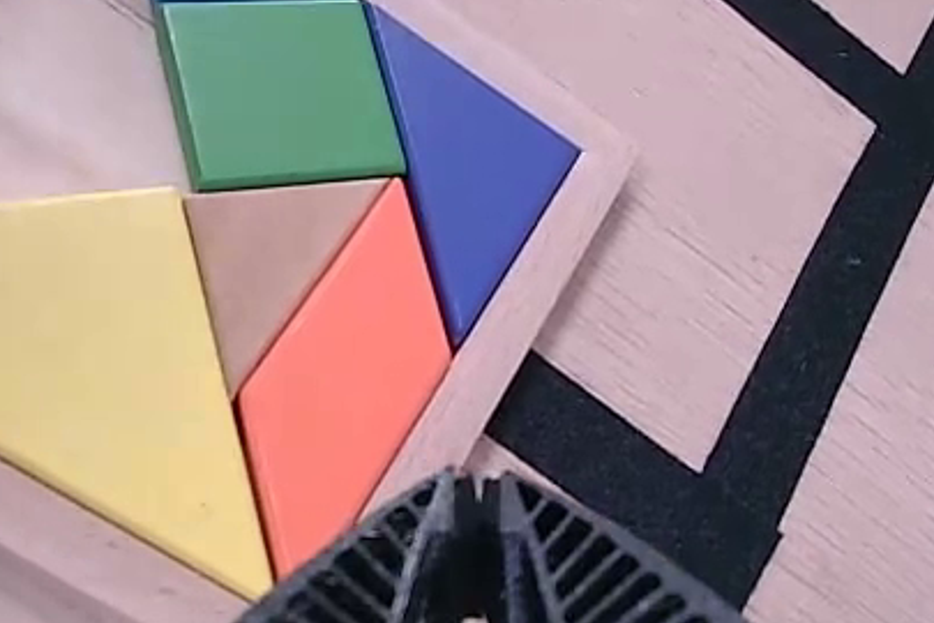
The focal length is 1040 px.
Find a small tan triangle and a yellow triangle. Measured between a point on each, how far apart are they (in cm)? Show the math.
Small tan triangle: pixel (264, 241), depth ≈ 17.1 cm
Yellow triangle: pixel (44, 326), depth ≈ 15.4 cm
Offset in the image plane ≈ 3.1 cm
Depth offset = 17.1 - 15.4 = 1.7 cm
Straight-line distance = √(offset in the image plane² + depth offset²) = √(3.1² + 1.7²) = 3.5 cm
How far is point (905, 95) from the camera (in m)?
0.253
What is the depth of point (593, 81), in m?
0.219
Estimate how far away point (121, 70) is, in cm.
17.9
